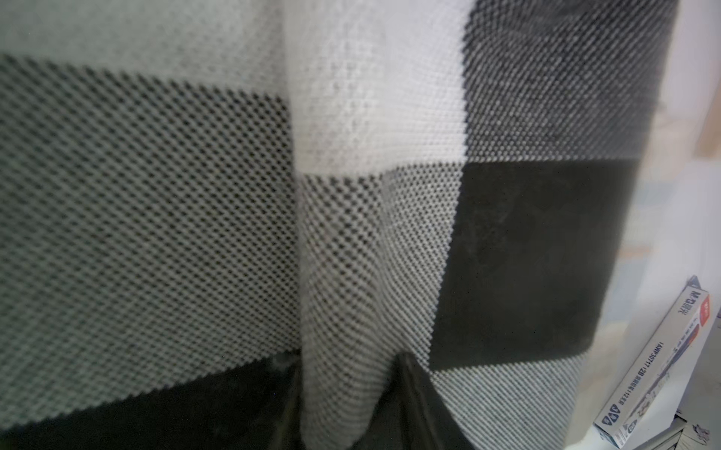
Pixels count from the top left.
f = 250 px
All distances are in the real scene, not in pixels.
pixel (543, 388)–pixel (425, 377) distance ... 76mm
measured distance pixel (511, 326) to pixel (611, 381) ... 279mm
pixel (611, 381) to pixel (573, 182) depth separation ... 169mm
